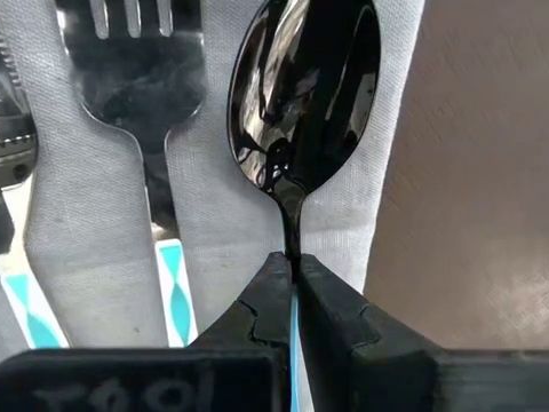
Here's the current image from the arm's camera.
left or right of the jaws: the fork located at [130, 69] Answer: Left.
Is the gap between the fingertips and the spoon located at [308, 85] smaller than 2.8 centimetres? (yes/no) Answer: No.
